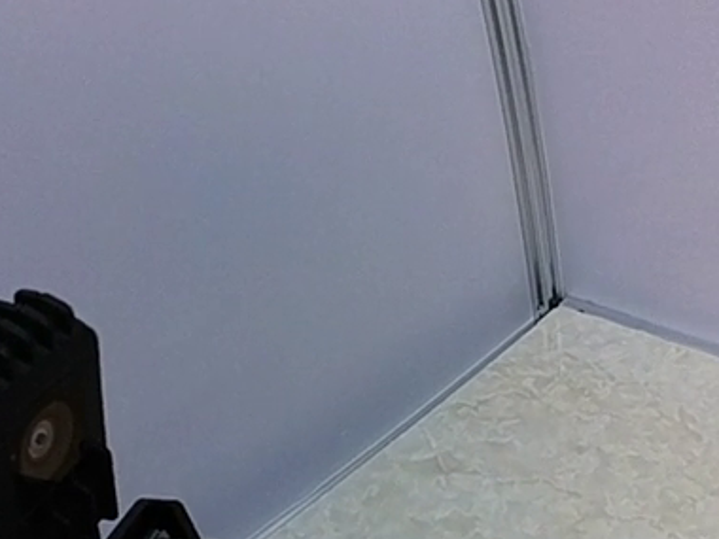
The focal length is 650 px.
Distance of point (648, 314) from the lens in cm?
73.0 centimetres from the camera.
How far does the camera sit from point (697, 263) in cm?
The depth is 64.5 centimetres.
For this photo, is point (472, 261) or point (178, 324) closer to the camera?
Pretty sure it's point (178, 324).
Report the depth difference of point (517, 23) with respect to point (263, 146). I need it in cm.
14.0 centimetres more distance.
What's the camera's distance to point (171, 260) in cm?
Approximately 51.6 centimetres.
